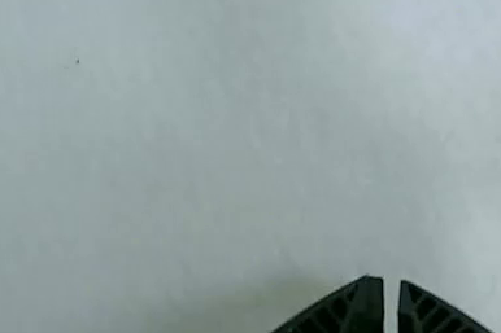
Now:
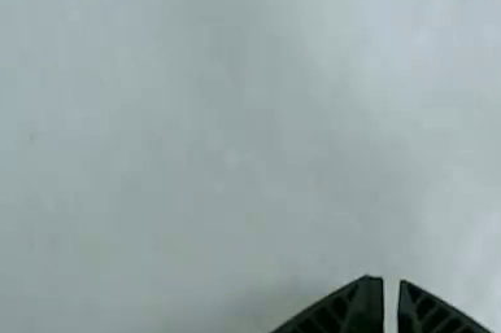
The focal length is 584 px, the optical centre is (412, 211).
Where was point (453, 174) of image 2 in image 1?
out of view
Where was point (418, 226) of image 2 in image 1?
[480, 215]
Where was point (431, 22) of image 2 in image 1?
out of view
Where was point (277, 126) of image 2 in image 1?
[350, 84]
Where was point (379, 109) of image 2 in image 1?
[461, 87]
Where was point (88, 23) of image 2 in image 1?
out of view
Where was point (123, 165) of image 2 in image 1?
[180, 93]
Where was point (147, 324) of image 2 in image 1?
[174, 265]
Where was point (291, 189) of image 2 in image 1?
[353, 152]
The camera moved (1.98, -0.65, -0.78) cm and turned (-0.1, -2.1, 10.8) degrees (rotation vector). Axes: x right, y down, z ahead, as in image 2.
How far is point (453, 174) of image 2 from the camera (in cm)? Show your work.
Match in image 1: out of view, so can't triangulate
Depth by eye ≈ 14.7 cm
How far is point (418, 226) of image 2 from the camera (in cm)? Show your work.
Match in image 1: (480, 215)
Lens distortion: small
With the camera's turn undone = (480, 215) rotated by (0.1, 2.1, -10.8) degrees = (501, 199)
Shift in x = 501 - 418 = 83 px
Pixels from centre = 501 - 412 = 89 px
Depth = (focal length * move right - pixels from centre * move ahead) / shift = (584 * 1.98 - 89 * (-0.78)) / 83 = (1156.32 - (-69.42)) / 83 = 1225.74 / 83 = 14.8 cm
